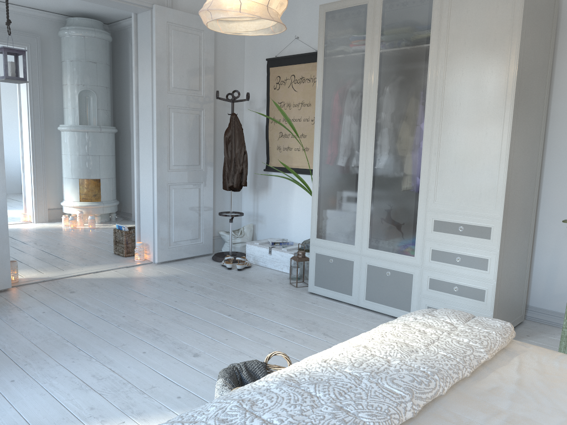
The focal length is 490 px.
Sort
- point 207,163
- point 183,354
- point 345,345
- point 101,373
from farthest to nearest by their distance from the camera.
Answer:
point 207,163 → point 183,354 → point 101,373 → point 345,345

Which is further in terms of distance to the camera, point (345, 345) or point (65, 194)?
point (65, 194)

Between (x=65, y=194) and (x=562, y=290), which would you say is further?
(x=65, y=194)

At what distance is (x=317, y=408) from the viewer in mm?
1035

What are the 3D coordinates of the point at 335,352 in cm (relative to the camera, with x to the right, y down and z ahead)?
(15, 36, 136)

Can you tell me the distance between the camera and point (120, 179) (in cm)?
743

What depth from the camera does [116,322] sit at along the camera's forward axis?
10.3 feet

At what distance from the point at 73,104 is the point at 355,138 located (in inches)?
148

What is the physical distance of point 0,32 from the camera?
20.2ft

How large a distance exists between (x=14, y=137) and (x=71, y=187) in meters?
4.51

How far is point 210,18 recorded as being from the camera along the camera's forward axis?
1.76 m

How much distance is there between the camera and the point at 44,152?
6711mm

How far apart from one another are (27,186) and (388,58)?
5128 mm

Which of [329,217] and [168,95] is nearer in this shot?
[168,95]

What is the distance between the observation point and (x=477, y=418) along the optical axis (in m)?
1.11

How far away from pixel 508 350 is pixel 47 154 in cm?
673

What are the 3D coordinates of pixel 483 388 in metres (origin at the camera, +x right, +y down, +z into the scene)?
(0.51, 0.43, 1.25)

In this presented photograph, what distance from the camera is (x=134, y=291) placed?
3825 millimetres

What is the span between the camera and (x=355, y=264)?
11.7 ft

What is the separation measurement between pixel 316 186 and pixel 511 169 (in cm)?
140

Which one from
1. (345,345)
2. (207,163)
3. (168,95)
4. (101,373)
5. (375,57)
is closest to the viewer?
(345,345)

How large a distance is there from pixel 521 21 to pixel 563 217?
1354 mm

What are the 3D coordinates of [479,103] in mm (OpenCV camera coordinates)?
(1144, -686, 2860)
